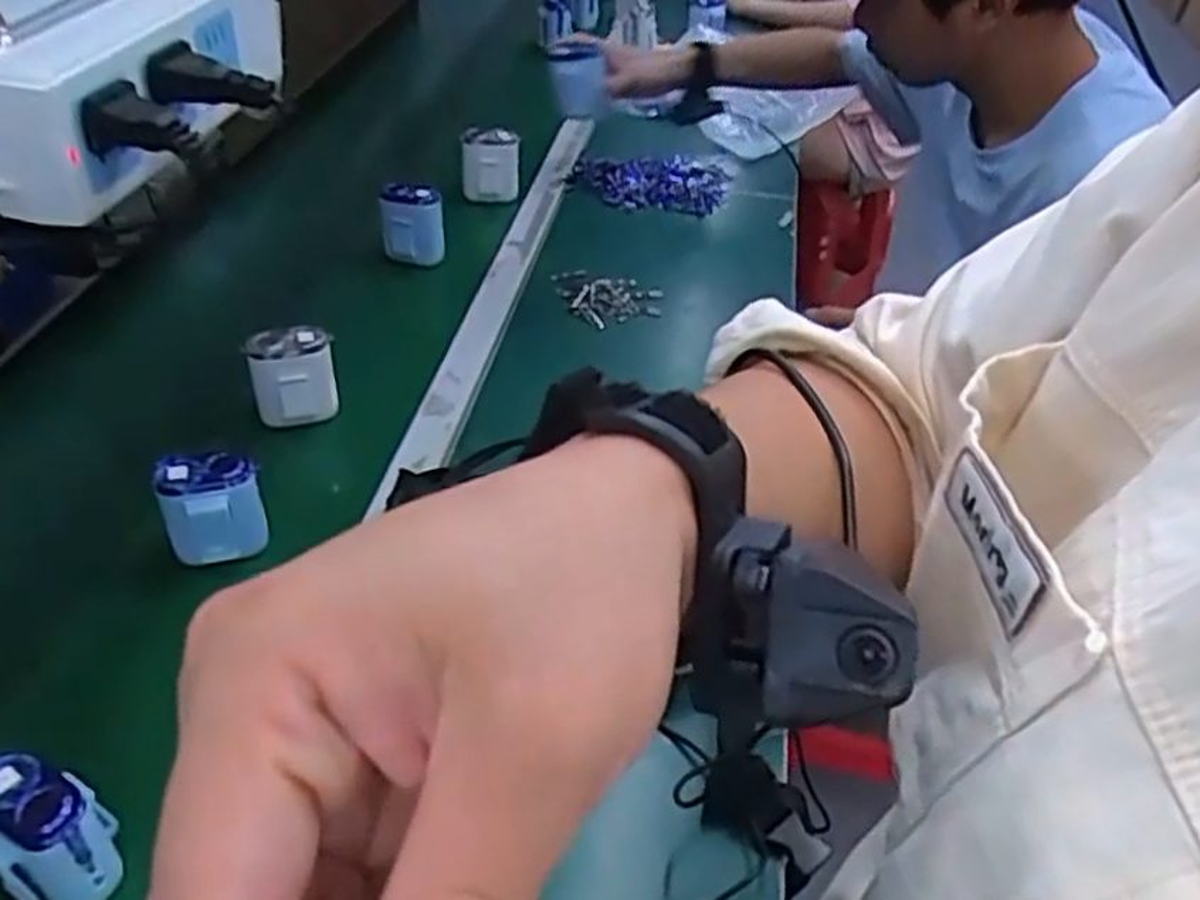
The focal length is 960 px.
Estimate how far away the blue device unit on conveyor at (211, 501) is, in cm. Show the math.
Edge pixels: (159, 508), (265, 509)
Actual size ≈ 7.9 cm
Apparent size = sqrt((265 - 159)^2 + (509 - 508)^2) = 106 px
Distance = focal length * actual size / apparent size = 960 * 7.9 / 106 = 71.5 cm
